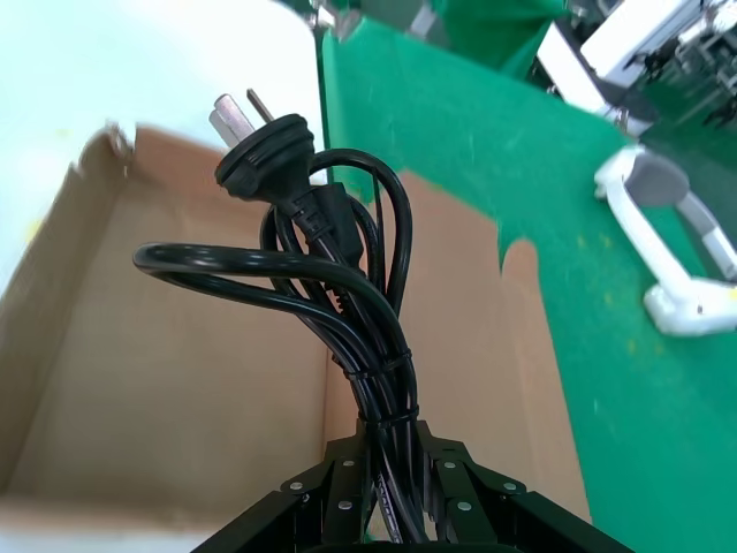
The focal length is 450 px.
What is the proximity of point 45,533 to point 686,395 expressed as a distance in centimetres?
56.8

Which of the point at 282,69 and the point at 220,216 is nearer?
the point at 220,216

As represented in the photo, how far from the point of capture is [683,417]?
0.465m

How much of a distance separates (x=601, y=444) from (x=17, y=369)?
17.27 inches

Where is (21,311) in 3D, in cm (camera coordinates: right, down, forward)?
(-18.0, 1.7, 22.9)

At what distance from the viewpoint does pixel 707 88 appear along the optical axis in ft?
10.995

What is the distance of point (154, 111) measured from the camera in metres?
0.377

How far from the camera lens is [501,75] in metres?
0.643

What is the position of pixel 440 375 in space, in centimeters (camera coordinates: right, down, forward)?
(5.2, 7.2, 33.8)

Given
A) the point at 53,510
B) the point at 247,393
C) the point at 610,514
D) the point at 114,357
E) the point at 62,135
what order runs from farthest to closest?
the point at 610,514
the point at 62,135
the point at 247,393
the point at 114,357
the point at 53,510

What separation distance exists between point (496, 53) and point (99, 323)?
108.9 centimetres

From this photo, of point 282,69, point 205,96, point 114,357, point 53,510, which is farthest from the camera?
point 282,69

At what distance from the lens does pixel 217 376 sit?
29.8cm

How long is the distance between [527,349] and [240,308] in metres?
0.256

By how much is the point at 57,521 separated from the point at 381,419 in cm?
20.3

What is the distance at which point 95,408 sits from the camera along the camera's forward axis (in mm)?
258

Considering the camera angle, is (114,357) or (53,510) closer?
(53,510)

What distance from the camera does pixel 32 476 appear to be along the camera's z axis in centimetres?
23.2

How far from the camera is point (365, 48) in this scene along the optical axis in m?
0.530

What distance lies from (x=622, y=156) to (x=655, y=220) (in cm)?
13.2

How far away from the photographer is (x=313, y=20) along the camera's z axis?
0.535 m

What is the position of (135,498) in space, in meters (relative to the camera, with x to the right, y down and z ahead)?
(-0.131, 0.122, 0.248)

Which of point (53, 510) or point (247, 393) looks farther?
point (247, 393)
